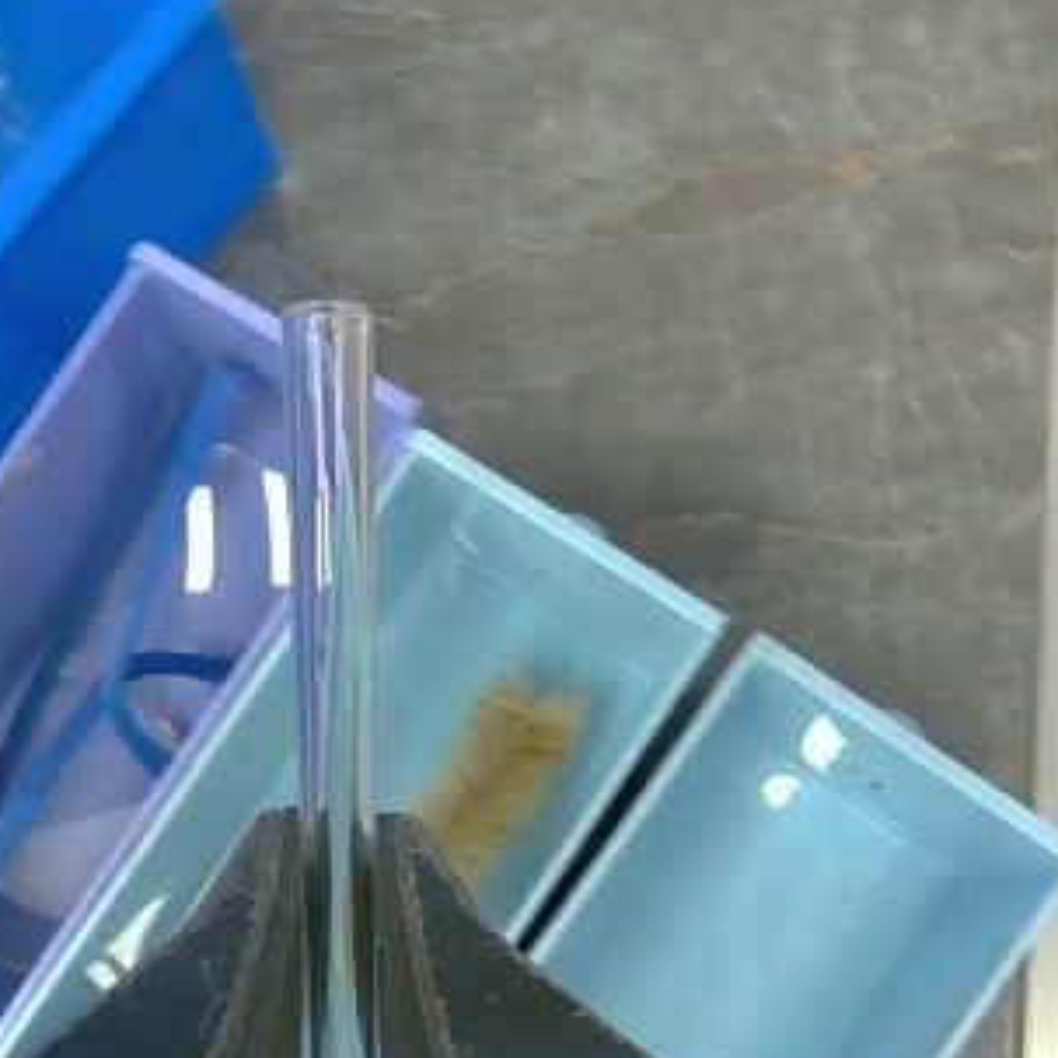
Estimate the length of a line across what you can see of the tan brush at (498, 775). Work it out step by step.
Physical size ≈ 2.4 cm
Opposite edges: (454, 751), (543, 799)
Size in the image = √((543 - 454)² + (799 - 751)²) = 101 px
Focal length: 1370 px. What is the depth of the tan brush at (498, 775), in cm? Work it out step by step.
Depth = focal length × physical size / size in the image = 1370 × 2.4 / 101 = 32.6 cm
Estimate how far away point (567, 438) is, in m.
0.355
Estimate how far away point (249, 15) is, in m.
0.387
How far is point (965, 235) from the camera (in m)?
0.350
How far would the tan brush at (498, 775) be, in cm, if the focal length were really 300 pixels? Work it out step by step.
Depth = focal length × physical size / size in the image = 300 × 2.4 / 101 = 7.1 cm
